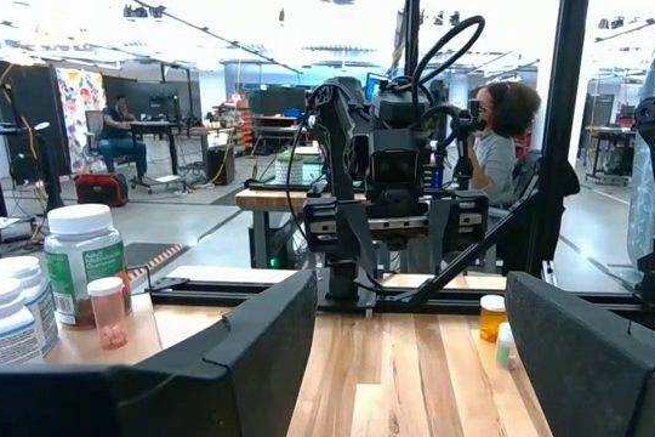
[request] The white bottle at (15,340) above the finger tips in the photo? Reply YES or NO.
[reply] NO
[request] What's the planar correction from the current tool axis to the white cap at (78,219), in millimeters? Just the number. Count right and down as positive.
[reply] [-304, 70]
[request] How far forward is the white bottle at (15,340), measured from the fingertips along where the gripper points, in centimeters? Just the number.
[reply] 15.6
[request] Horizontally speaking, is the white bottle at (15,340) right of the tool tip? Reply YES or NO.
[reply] NO
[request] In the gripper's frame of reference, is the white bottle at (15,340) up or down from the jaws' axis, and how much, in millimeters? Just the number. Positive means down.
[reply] 136
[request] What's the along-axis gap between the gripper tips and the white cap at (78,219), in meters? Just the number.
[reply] 0.254
